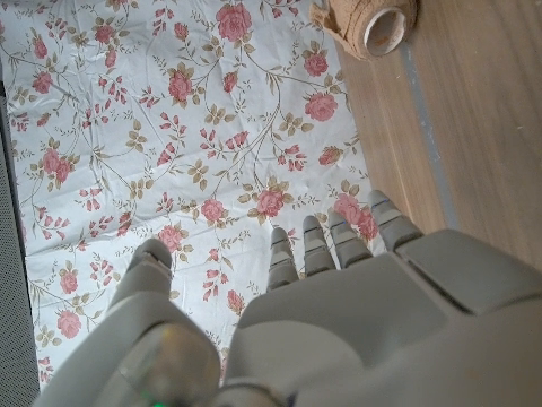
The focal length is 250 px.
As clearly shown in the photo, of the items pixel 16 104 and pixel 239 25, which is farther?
pixel 16 104

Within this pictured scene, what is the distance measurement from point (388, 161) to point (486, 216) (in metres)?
0.188

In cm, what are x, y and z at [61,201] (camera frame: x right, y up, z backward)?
(-52.2, 0.3, -64.6)

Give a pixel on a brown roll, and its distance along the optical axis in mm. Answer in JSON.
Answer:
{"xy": [369, 26], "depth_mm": 200}

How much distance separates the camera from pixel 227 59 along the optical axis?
58.9 centimetres

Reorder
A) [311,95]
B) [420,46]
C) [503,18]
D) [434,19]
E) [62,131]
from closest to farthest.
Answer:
1. [503,18]
2. [434,19]
3. [420,46]
4. [311,95]
5. [62,131]

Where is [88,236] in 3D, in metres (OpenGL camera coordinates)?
(-0.440, -0.075, -0.622)

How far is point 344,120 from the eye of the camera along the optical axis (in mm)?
513

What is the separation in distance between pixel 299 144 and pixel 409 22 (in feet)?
1.073

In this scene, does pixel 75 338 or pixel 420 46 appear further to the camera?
pixel 75 338

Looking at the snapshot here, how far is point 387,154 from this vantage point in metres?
0.355

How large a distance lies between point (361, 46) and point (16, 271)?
1.519 m

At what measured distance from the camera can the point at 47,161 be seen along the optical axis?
2.186 feet

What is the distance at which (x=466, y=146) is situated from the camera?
18.1 centimetres

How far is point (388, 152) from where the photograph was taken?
34.4 centimetres

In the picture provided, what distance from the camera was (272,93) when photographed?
0.557 m

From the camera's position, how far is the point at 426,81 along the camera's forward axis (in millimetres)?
217

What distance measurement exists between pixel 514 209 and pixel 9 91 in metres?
1.068
